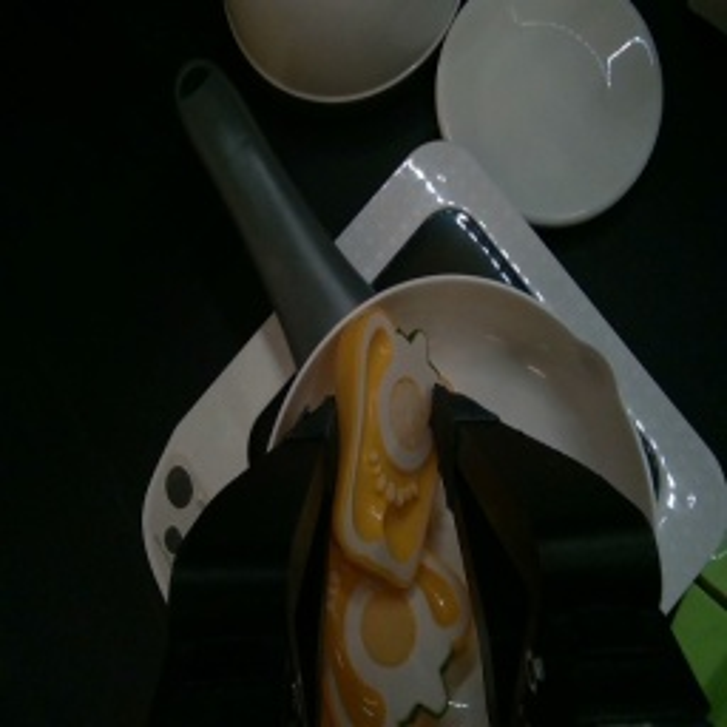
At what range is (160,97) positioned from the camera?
22.5cm

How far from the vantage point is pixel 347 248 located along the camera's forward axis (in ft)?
0.588

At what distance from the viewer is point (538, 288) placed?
0.556 feet

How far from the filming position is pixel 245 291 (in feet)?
0.659

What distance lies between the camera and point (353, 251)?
17.9 cm
